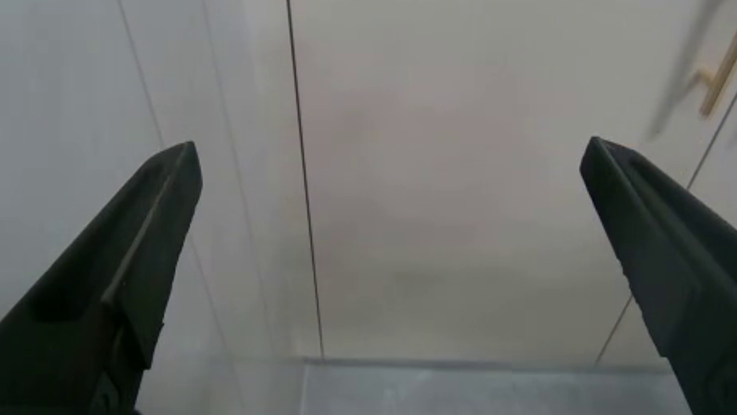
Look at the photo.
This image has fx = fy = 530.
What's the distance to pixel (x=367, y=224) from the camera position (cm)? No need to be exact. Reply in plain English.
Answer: Approximately 58cm.
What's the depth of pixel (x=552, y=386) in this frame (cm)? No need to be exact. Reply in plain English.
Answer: Approximately 83cm.
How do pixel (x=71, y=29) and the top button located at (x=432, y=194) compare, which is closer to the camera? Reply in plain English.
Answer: I can't find the top button in this picture.
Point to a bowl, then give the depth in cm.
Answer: The camera can't see the bowl from here.
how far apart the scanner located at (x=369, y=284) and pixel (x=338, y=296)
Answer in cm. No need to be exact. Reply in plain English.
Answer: I don't see the scanner anywhere in the frame.
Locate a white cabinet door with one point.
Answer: (x=486, y=127)
